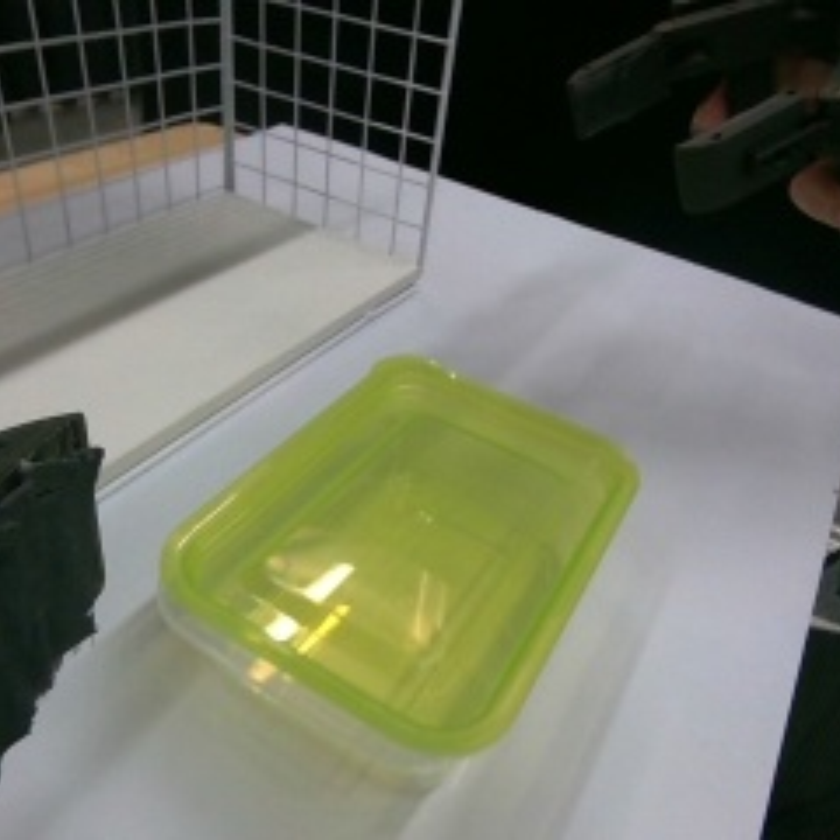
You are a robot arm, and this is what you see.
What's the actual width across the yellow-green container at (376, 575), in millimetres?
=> ~114 millimetres.
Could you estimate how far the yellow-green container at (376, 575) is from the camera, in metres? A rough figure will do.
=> ~0.29 metres.
